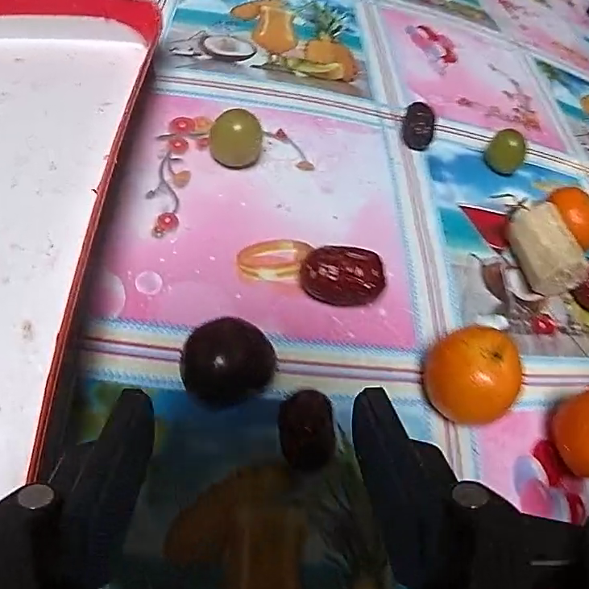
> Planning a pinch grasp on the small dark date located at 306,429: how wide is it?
1.8 centimetres
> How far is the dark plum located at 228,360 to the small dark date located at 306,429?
3.2 centimetres
